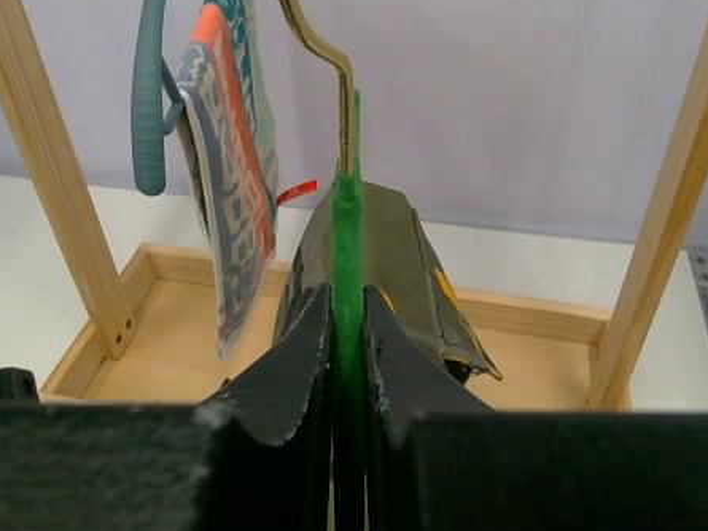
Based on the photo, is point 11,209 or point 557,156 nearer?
point 557,156

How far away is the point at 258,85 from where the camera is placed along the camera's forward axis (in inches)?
20.88

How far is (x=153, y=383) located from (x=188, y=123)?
16.31 inches

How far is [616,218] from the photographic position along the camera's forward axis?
818 millimetres

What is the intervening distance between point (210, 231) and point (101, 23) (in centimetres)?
50.5

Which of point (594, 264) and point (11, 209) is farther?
point (11, 209)

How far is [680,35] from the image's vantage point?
0.63 m

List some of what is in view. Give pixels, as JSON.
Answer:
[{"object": "trousers", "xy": [395, 261]}]

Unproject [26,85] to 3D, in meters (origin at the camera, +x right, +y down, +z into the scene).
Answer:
(-0.264, -0.146, 0.491)

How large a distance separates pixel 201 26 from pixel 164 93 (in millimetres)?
99

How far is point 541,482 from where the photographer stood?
3.3 centimetres

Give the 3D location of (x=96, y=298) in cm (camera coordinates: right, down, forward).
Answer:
(-27.1, 3.4, 65.9)

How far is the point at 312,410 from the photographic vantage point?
0.08 meters

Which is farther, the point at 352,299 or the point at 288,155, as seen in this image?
the point at 288,155

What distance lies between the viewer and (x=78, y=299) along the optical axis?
78.7 centimetres

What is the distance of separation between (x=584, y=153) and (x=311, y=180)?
14.18 inches

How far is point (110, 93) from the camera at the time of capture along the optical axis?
850 mm

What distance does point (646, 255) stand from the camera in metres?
0.47
